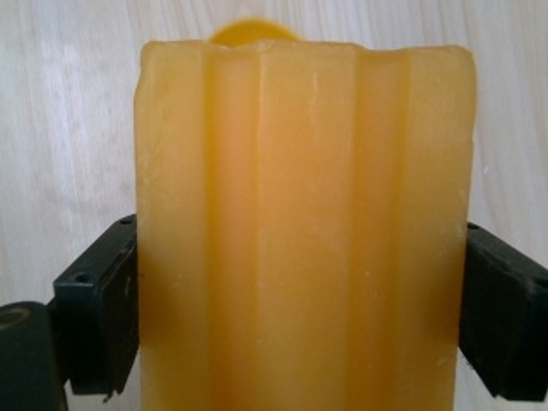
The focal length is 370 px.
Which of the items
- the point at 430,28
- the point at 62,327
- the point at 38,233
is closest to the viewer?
the point at 62,327

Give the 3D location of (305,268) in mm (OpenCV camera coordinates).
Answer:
(6, 12, 72)

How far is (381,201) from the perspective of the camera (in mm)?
74

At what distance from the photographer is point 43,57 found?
0.188 metres

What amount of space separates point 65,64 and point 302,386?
7.74 inches

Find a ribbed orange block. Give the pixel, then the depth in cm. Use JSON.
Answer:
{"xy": [303, 225], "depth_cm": 7.1}

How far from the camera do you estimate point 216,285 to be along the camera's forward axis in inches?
2.92

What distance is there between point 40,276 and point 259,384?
165 mm

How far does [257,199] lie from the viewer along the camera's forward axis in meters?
0.071

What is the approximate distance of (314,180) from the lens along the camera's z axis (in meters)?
0.070

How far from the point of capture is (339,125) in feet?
0.231

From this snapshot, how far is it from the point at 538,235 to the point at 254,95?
215 millimetres

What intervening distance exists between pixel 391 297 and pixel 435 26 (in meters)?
0.188

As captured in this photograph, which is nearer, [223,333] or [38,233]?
[223,333]

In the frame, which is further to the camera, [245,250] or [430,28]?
[430,28]

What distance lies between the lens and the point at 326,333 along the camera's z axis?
7.4 cm

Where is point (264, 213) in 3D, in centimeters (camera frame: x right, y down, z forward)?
(-0.2, 0.1, 7.1)

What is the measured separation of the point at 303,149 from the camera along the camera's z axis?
0.069 metres
